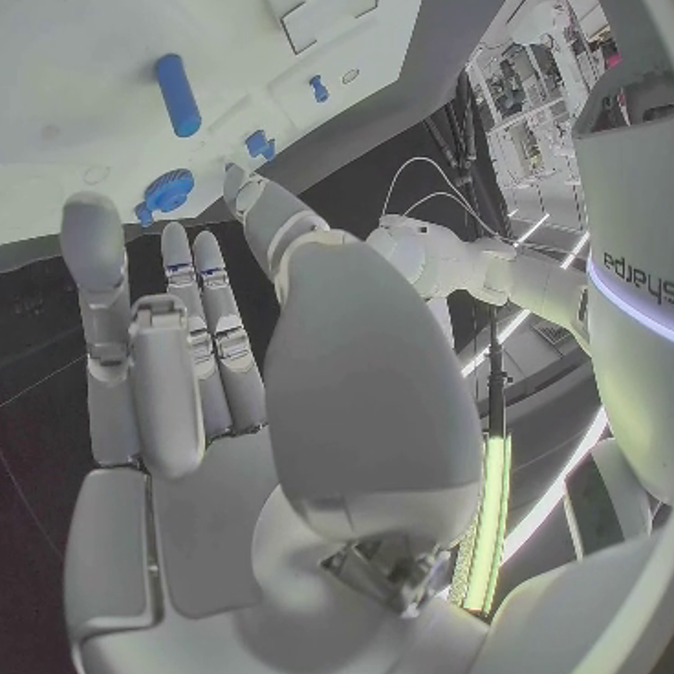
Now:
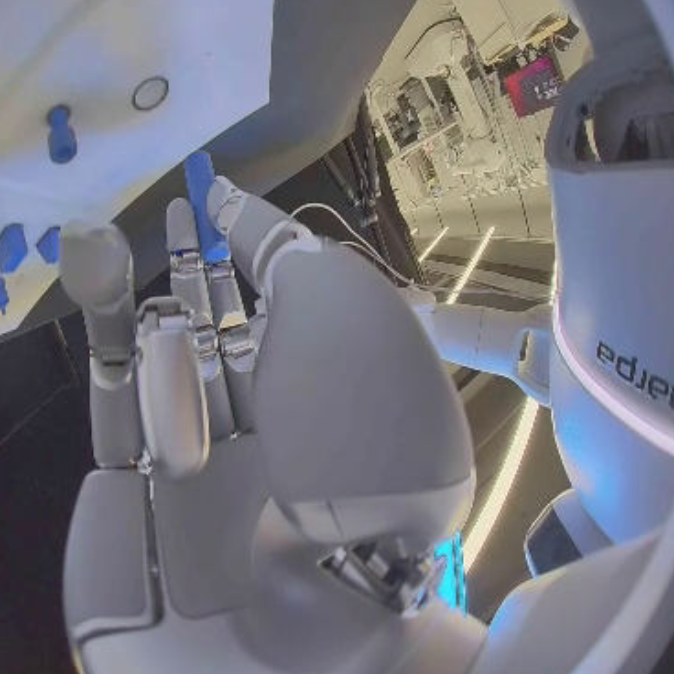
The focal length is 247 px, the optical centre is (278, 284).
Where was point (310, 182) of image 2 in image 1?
[413, 140]
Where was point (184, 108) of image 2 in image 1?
[355, 82]
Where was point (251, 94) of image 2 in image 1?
[388, 76]
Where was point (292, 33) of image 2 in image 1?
[415, 44]
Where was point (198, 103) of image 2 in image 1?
[362, 80]
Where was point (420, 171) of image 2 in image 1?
[523, 146]
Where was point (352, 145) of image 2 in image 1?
[452, 111]
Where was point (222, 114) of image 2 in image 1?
[370, 86]
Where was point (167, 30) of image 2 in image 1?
[363, 48]
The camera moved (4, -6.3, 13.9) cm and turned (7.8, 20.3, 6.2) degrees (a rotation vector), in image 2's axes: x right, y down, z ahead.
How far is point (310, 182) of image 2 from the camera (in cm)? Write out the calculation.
Same point in image 1: (413, 140)
Lens distortion: too large to triangulate
Depth: about 63.1 cm
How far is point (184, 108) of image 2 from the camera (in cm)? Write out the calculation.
Same point in image 1: (355, 82)
Lens distortion: too large to triangulate
Depth: about 14.4 cm
